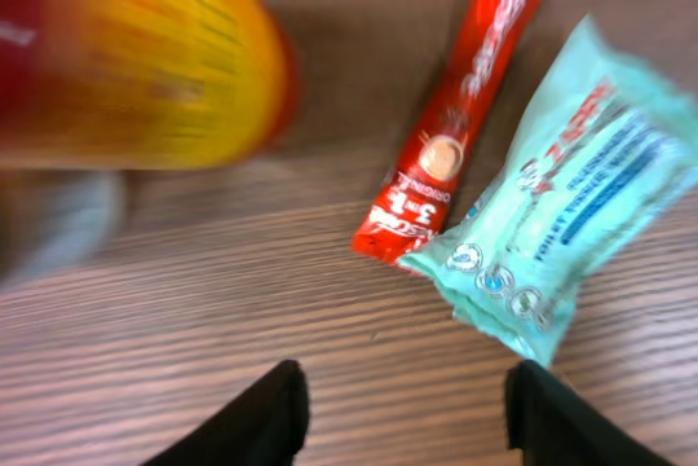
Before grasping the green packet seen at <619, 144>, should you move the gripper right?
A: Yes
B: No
A
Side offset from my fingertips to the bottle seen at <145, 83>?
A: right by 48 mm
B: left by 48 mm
B
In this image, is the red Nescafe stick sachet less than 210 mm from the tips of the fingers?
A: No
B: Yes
B
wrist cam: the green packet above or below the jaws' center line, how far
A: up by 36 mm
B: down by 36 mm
A
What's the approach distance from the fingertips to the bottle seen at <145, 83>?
9 mm.
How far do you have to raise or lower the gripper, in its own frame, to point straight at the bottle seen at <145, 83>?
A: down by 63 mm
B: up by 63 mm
B
